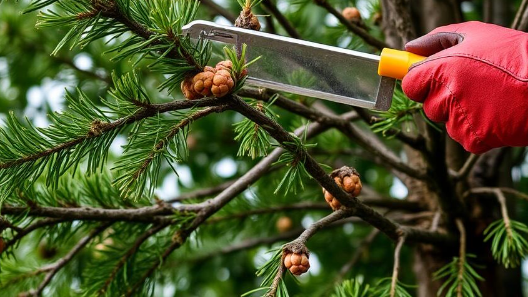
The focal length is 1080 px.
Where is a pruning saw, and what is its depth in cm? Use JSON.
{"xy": [312, 66], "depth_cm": 95.3}
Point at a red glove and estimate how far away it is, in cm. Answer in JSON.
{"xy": [490, 84], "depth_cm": 91.2}
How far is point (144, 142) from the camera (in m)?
0.880
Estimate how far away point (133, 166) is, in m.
0.878
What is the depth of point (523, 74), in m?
0.905
